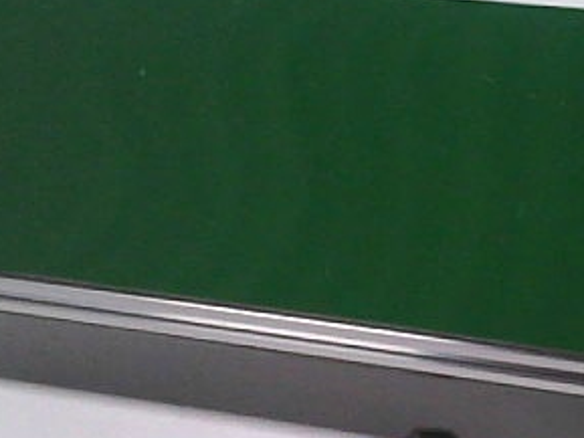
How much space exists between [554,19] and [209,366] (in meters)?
0.176

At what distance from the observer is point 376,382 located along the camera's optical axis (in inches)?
12.25

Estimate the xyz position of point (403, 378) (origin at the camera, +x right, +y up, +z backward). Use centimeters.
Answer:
(3.4, -4.9, -30.2)

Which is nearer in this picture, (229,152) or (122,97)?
(229,152)

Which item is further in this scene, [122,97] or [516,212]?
[122,97]

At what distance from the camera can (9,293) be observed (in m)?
0.325

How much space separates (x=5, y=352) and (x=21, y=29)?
0.124 m

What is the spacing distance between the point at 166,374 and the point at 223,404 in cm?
2.4

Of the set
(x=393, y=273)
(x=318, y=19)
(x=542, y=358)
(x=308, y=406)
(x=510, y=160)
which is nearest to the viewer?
(x=542, y=358)

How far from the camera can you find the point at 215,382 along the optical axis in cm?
34.4

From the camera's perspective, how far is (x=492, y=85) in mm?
344

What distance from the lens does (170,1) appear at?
396 mm

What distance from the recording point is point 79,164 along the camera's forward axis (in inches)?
13.70

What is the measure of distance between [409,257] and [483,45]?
98mm

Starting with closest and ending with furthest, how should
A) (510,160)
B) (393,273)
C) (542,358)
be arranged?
(542,358), (393,273), (510,160)

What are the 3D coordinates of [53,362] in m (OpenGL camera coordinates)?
(-0.084, -0.051, -0.364)

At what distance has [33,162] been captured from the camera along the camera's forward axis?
35.2 cm

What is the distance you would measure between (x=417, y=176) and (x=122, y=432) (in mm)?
140

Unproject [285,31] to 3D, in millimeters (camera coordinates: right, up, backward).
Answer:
(-2, 70, -376)

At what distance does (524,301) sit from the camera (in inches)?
11.29

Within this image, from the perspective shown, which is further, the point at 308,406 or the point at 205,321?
the point at 308,406

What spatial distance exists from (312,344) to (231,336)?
2.6 centimetres

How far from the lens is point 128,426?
1.188 ft
